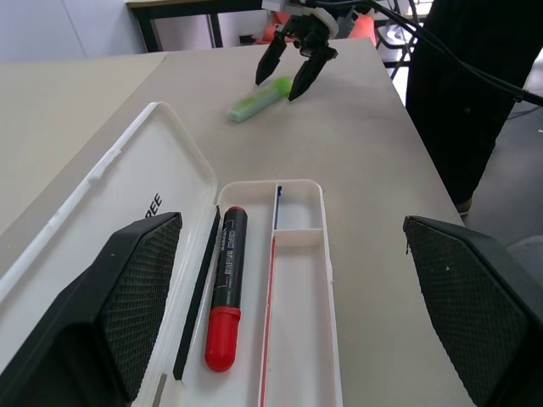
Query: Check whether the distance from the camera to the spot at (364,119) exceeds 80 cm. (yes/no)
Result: no
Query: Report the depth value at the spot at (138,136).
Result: 17.7 cm
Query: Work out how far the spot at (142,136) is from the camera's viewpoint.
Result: 18.1 cm
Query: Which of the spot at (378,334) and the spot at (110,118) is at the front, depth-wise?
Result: the spot at (378,334)
